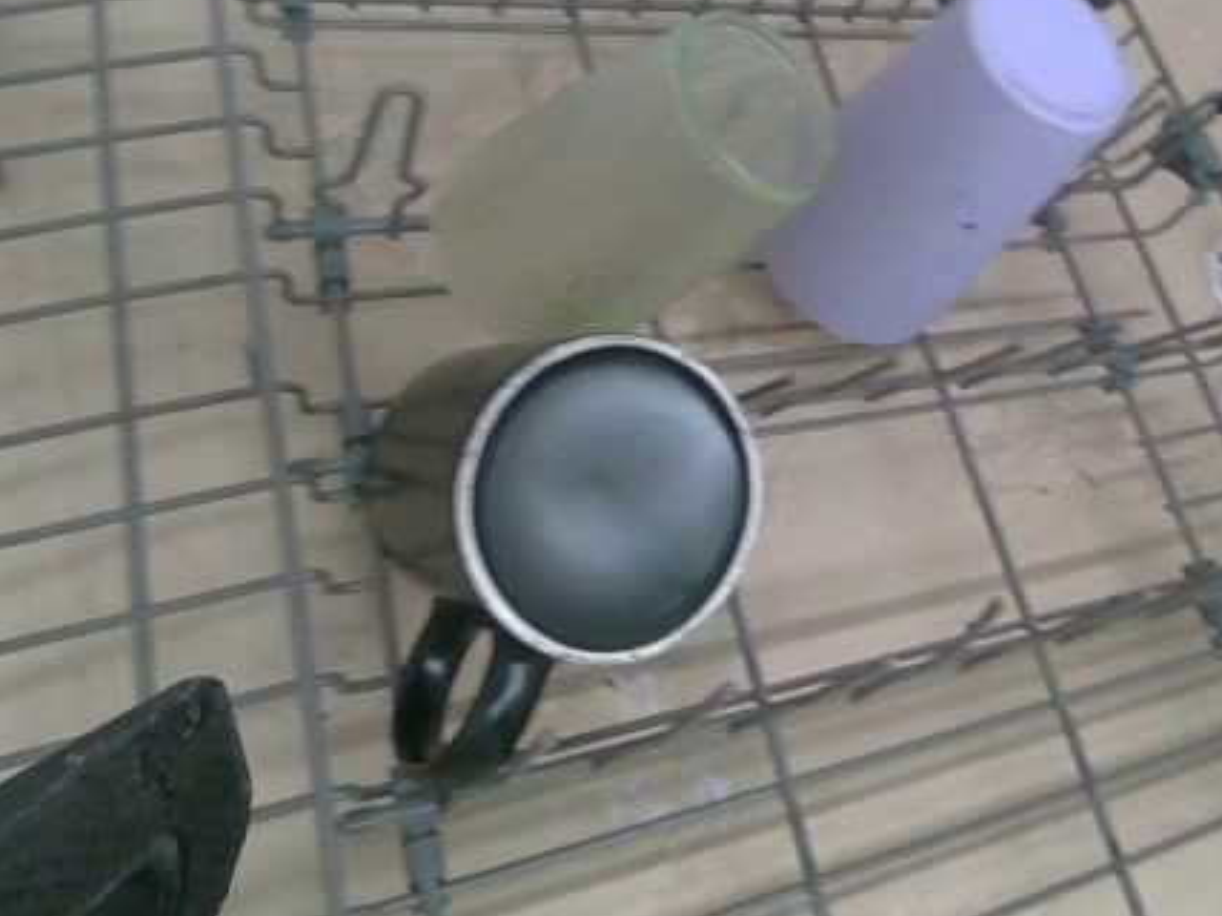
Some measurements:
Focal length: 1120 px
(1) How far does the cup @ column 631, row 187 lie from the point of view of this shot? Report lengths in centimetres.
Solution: around 30.4 centimetres
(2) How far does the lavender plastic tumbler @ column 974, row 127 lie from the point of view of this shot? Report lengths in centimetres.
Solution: around 33.7 centimetres
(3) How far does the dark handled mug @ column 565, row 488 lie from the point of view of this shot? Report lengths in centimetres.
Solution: around 26.6 centimetres
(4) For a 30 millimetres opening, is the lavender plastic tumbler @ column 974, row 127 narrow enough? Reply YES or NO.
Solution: NO
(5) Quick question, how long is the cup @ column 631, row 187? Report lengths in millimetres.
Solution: around 130 millimetres
